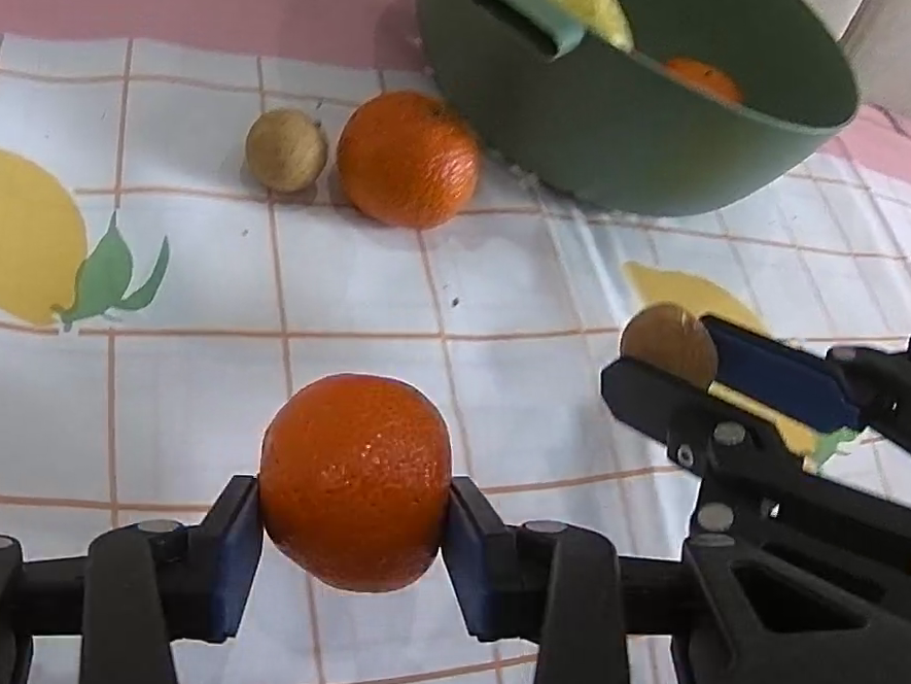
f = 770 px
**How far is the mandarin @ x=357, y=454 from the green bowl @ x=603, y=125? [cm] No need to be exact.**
Roughly 15 cm.

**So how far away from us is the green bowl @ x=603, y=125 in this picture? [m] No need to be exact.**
Roughly 0.23 m.

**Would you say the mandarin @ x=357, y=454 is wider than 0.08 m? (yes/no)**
No.

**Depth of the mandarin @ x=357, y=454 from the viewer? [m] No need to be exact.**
Roughly 0.14 m.

